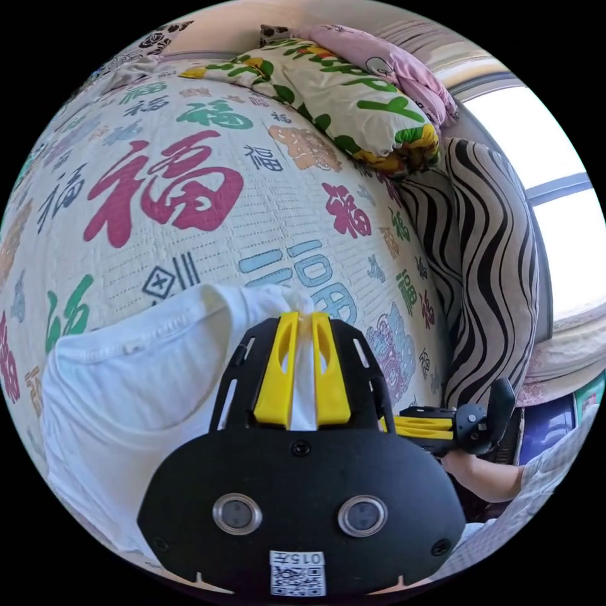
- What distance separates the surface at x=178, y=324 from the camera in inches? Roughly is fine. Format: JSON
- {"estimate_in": 5}
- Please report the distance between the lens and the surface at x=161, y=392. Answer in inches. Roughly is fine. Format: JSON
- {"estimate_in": 4}
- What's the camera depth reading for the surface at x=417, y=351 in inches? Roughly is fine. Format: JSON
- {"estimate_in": 14}
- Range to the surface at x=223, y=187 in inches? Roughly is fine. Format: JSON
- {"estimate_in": 7}
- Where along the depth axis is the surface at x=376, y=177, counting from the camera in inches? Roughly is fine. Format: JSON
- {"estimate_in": 17}
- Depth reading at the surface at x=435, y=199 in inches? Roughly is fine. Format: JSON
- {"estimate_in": 16}
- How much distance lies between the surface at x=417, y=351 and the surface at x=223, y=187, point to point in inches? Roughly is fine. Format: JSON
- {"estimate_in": 18}
